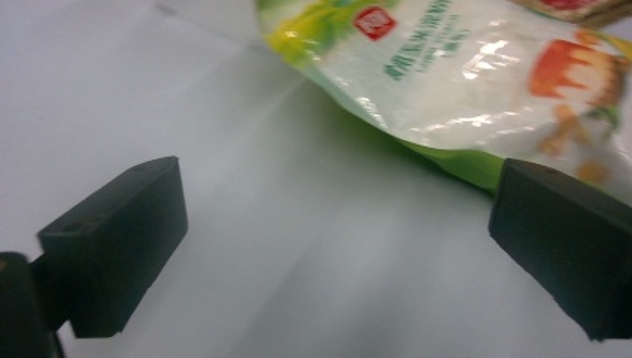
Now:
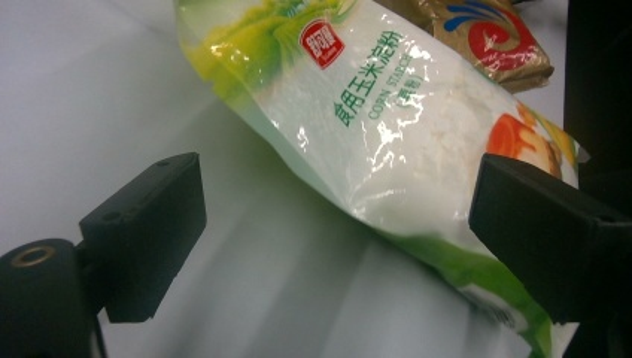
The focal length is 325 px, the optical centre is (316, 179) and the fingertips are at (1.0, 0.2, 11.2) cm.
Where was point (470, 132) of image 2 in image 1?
[515, 63]
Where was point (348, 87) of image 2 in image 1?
[399, 52]
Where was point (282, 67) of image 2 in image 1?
[336, 41]
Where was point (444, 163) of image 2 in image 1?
[487, 92]
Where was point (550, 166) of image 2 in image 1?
[609, 76]
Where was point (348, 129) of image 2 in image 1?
[398, 82]
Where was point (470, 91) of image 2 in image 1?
[518, 29]
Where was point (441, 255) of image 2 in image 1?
[487, 171]
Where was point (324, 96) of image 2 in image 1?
[375, 59]
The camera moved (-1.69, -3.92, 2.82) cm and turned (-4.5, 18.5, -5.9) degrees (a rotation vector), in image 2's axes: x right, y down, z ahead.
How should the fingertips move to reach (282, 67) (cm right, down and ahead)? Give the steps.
Same point in image 1: (336, 41)
Lens distortion: small
Corrected for the turn = (336, 41) rotated by (4.5, -18.5, 5.9) degrees = (245, 3)
Shift in y = 3 - 67 = -64 px
Pixels from centre = 3 - 179 = -176 px
Depth = (focal length × move down - pixels from centre × move ahead) / shift = (325 × (-3.92) - (-176) × 2.82) / (-64) = (-1274 - (-496.32)) / (-64) = -777.68 / (-64) = 12.2 cm
Right of the camera = (x - centre x) × depth / focal length = (282 - 316) × 12.2 / 325 = -1.3 cm
Down from the camera = (y - centre y) × depth / focal length = (67 - 179) × 12.2 / 325 = -4.2 cm
From the fingertips = (right, down, depth) - fingertips = (-1.3, -4.2, 12.2) - (1.0, 0.2, 11.2) = (-2.3, -4.4, 1.0) cm
Between the fingers? no
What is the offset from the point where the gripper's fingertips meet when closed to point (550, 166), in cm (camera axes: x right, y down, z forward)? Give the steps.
Same point in image 1: (609, 76)
Lens distortion: small
Corrected for the turn = (609, 76) rotated by (4.5, -18.5, 5.9) degrees = (469, 91)
Shift in x = 469 - 550 = -81 px
Pixels from centre = 469 - 316 = 153 px
Depth = (focal length × move right - pixels from centre × move ahead) / shift = (325 × (-1.69) - 153 × 2.82) / (-81) = (-549.25 - 431.46) / (-81) = -980.71 / (-81) = 12.1 cm
Right of the camera = (x - centre x) × depth / focal length = (550 - 316) × 12.1 / 325 = 8.7 cm
Down from the camera = (y - centre y) × depth / focal length = (166 - 179) × 12.1 / 325 = -0.5 cm
From the fingertips = (right, down, depth) - fingertips = (8.7, -0.5, 12.1) - (1.0, 0.2, 11.2) = (7.7, -0.7, 0.9) cm
Between the fingers? no
